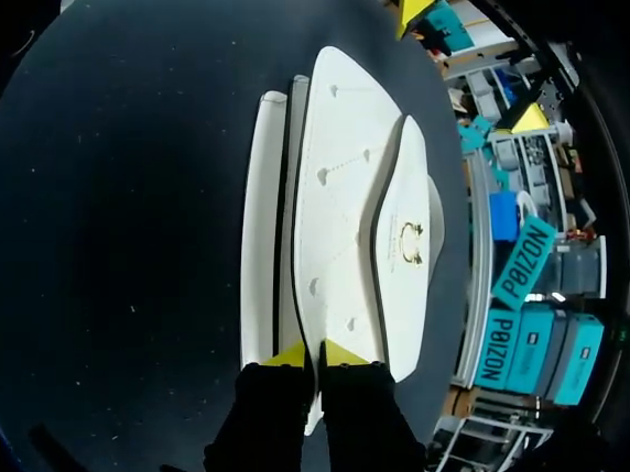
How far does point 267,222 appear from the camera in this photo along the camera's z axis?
5.31 inches

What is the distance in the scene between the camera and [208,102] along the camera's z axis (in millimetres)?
115

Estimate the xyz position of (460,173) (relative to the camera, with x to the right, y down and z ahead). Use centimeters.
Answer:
(30.7, -13.9, 41.2)

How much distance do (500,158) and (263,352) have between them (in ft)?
9.441

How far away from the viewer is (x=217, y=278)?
0.116 meters

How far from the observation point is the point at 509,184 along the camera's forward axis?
1358mm

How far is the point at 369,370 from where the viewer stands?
7.2 cm

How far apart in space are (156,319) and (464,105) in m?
3.216

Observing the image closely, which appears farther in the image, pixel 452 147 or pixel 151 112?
pixel 452 147

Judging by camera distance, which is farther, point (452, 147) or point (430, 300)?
point (452, 147)

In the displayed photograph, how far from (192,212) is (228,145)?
0.149ft

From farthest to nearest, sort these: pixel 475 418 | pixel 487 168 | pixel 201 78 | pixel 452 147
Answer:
pixel 475 418 → pixel 487 168 → pixel 452 147 → pixel 201 78

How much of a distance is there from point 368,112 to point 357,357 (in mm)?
126

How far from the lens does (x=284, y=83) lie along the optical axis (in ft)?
0.491

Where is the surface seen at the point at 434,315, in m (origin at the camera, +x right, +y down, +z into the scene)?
(0.172, 0.111, 0.289)

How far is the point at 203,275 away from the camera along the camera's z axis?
112 mm

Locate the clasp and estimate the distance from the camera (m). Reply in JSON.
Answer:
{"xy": [412, 243], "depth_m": 0.142}

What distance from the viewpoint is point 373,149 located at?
123mm
